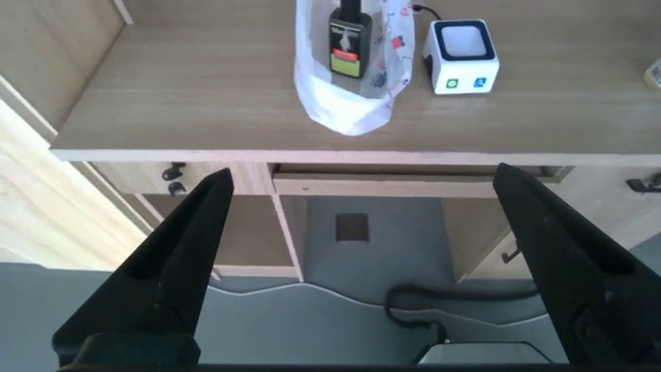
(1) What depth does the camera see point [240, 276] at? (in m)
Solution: 1.111 m.
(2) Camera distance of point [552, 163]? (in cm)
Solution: 49.8 cm.
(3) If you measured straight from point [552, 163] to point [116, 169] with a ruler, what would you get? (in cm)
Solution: 68.4 cm.
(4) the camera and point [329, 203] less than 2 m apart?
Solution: Yes.
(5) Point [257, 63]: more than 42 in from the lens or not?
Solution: No.
